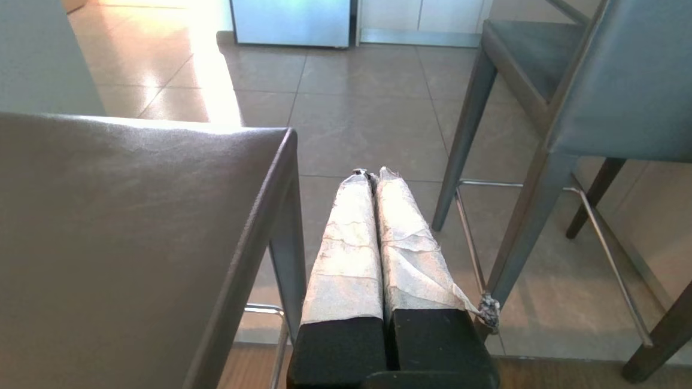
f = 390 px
- Estimate how far from the lens point 175,45 is.
(1) 9.3 m (2) 19.9 m (3) 4.4 m (4) 2.1 m
- 4
- Estimate how far from the lens point 433,164 is.
(1) 0.8 m (2) 2.3 m (3) 0.5 m (4) 1.3 m
- 4
- Estimate how far from the lens point 361,114 is.
(1) 0.5 m (2) 1.6 m (3) 0.9 m
- 2
- Estimate how far from the lens point 342,98 is.
(1) 0.9 m (2) 1.7 m
- 2
- Estimate how far from the lens point 321,5 is.
(1) 15.1 m (2) 2.0 m (3) 7.6 m (4) 3.9 m
- 2
- Estimate how far from the lens point 448,188 is.
(1) 1.7 m (2) 1.0 m (3) 0.3 m (4) 0.6 m
- 2
- What's the length of the vector from point 342,98 to point 321,5?
(1) 1.6 m (2) 1.0 m (3) 0.6 m
- 3
- Determine the distance from point 175,45 to point 433,164.
(1) 0.7 m (2) 1.6 m
- 2
